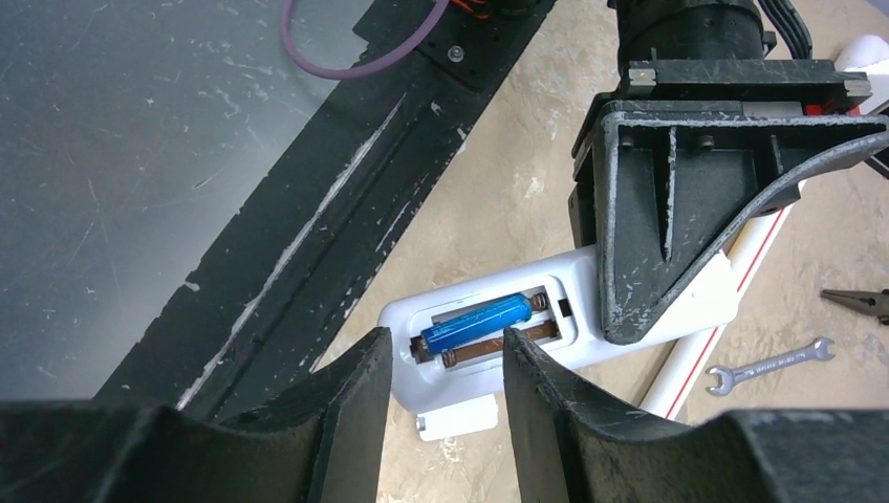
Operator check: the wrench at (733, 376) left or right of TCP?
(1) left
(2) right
2
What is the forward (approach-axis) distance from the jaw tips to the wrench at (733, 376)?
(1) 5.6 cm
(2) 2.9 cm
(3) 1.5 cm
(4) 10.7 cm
4
